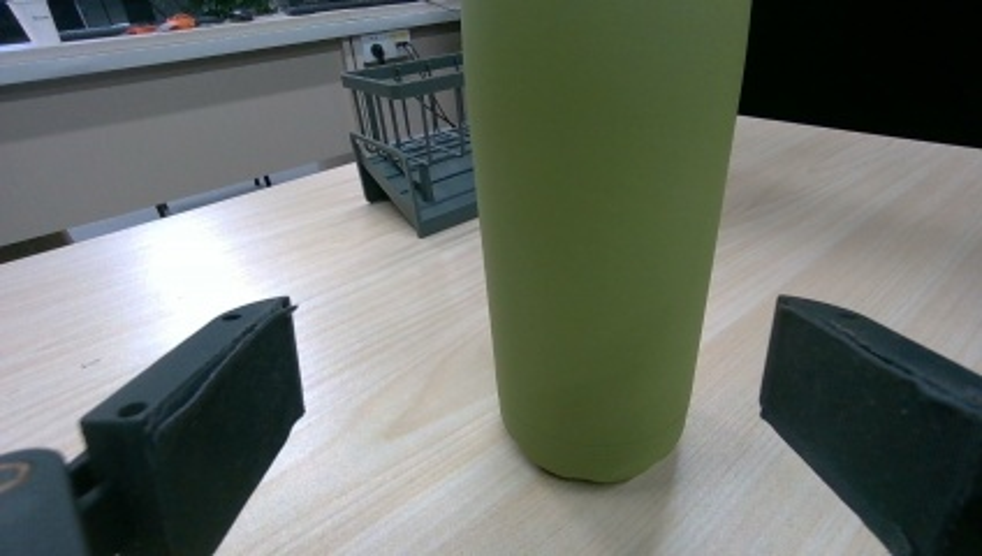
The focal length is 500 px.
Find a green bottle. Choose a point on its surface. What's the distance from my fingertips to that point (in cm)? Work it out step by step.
Where the fingertips would meet: at (533, 311), depth ≈ 11.4 cm
Green bottle: at (605, 77), depth ≈ 10.4 cm
Forward = object depth - fingertip depth = 10.4 - 11.4 = -1.0 cm
Right of the fingertips ≈ 1.4 cm
Down from the fingertips ≈ -4.9 cm
Straight-line distance = sqrt(forward^2 + right^2 + down^2) = sqrt((-1.0)^2 + 1.4^2 + (-4.9)^2) = 5.2 cm
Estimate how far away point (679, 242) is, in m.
0.127
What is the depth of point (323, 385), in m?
0.231
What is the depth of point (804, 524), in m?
0.156
